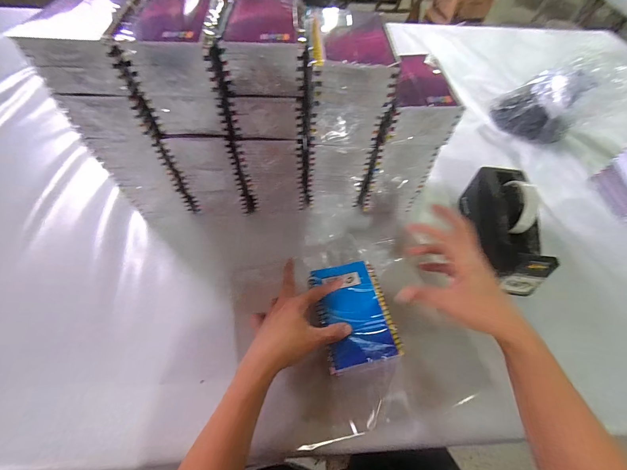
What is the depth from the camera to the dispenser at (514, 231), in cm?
47.3
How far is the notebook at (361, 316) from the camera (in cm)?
37.4
